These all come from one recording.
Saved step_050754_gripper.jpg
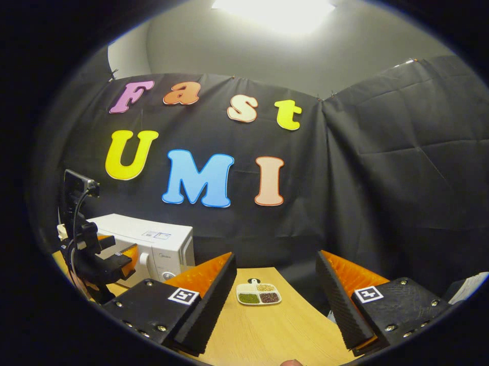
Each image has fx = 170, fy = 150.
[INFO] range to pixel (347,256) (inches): 25.1
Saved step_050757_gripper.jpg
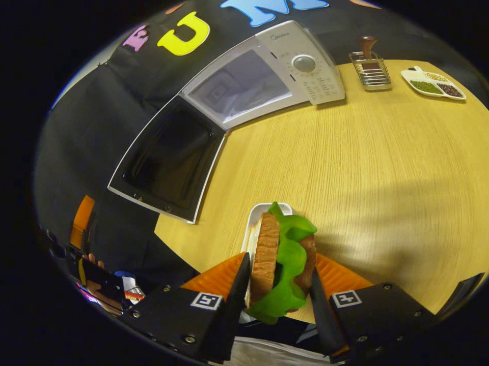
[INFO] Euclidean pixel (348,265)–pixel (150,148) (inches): 18.3
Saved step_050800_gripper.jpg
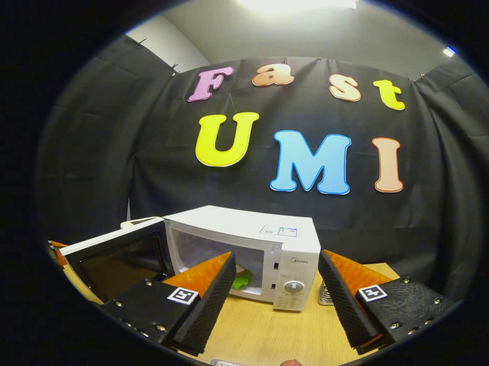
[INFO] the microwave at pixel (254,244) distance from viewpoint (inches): 12.8
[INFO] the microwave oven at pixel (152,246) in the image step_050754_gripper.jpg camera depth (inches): 15.0
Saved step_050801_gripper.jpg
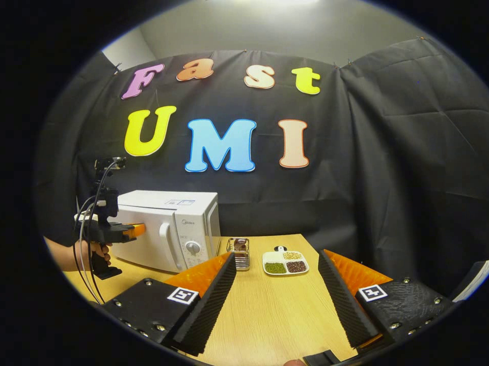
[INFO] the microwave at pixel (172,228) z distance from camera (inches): 16.3
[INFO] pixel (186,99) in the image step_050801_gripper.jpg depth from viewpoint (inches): 30.6
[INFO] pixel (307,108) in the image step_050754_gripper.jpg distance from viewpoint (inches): 40.6
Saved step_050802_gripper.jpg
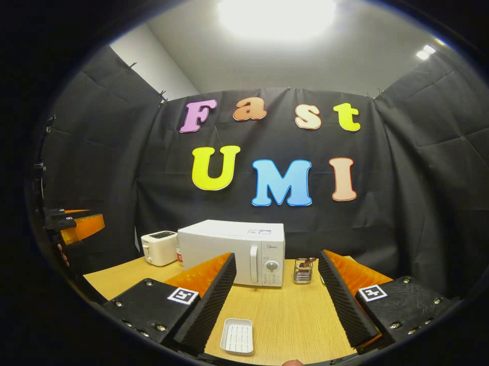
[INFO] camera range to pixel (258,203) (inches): 36.9
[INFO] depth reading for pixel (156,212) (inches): 41.1
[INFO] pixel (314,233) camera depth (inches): 33.0
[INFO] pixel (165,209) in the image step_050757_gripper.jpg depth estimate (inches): 13.8
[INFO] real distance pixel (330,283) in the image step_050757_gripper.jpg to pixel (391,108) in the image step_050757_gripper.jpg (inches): 14.4
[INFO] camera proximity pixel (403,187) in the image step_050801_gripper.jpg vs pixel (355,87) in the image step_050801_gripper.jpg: pixel (403,187) in the image step_050801_gripper.jpg
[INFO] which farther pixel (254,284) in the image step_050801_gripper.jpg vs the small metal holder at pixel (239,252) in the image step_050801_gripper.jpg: small metal holder at pixel (239,252) in the image step_050801_gripper.jpg
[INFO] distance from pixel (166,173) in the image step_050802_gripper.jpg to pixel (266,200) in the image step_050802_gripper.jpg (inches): 28.7
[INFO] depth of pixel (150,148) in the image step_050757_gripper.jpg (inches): 13.5
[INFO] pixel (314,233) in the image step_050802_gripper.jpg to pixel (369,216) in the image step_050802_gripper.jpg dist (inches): 14.9
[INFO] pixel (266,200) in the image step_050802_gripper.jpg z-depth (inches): 36.7
